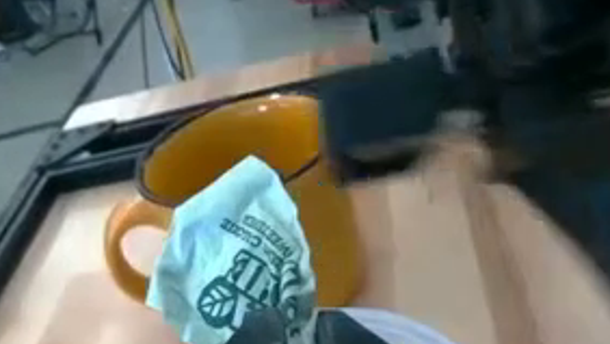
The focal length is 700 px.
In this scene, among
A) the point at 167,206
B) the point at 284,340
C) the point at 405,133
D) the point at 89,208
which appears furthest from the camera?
the point at 89,208

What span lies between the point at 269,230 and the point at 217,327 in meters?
0.018

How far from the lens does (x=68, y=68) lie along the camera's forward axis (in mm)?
3690

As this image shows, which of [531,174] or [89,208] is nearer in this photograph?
[531,174]

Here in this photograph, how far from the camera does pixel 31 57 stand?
3.994 metres

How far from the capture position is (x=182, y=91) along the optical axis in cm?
68.3

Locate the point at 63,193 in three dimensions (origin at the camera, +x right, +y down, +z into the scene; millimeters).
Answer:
(-201, 18, 567)

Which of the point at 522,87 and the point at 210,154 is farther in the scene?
the point at 210,154

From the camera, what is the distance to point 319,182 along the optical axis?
1.091 ft

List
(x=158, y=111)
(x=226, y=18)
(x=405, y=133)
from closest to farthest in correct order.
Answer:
1. (x=405, y=133)
2. (x=158, y=111)
3. (x=226, y=18)

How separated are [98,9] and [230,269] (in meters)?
4.324

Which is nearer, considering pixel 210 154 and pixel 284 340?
pixel 284 340

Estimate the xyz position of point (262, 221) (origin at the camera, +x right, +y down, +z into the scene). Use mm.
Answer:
(-7, 8, 115)

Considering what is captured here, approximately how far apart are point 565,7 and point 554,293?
0.642 ft

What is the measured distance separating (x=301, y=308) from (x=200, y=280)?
1.7 centimetres

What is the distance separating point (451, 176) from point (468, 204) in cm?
3.3

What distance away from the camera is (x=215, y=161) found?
0.403 m

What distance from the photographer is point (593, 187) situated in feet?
0.683

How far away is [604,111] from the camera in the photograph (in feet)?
0.668

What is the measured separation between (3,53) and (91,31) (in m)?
0.586

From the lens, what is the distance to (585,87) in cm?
20.5

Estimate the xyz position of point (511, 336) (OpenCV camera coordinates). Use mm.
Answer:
(95, 77, 332)

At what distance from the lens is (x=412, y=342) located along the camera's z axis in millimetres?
230
